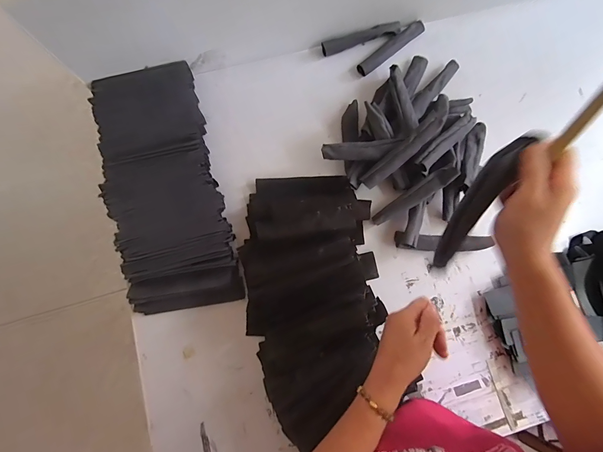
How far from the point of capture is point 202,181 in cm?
64.6

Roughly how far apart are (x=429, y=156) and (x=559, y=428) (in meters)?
0.44

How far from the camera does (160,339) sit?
63.5 cm

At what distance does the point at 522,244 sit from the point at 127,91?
2.474ft

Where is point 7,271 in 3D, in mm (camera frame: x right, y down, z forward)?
(-1468, 224, 1761)

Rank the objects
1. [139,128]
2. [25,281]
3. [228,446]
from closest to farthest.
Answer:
[228,446] → [139,128] → [25,281]

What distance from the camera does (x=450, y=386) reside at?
1.978 ft

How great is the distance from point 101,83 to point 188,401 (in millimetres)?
648

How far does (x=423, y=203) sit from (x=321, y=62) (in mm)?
395

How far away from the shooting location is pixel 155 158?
0.66m

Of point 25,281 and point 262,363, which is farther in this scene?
point 25,281

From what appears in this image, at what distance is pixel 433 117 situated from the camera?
0.58 m

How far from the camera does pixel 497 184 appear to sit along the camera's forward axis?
33.5 cm

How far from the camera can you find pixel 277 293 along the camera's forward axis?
2.052 feet

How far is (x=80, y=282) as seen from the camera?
6.807 ft

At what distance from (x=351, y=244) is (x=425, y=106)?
33.5 centimetres

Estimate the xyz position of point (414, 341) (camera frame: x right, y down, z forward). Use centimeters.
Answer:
(13.4, 13.4, 37.8)

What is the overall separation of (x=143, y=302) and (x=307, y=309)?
30.3 cm

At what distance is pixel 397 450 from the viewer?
35.8cm

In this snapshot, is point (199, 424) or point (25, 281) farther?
point (25, 281)

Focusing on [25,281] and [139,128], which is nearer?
[139,128]

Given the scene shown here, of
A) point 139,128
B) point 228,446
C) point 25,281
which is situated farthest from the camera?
point 25,281

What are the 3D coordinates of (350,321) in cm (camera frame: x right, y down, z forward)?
(9.2, 17.6, 60.5)
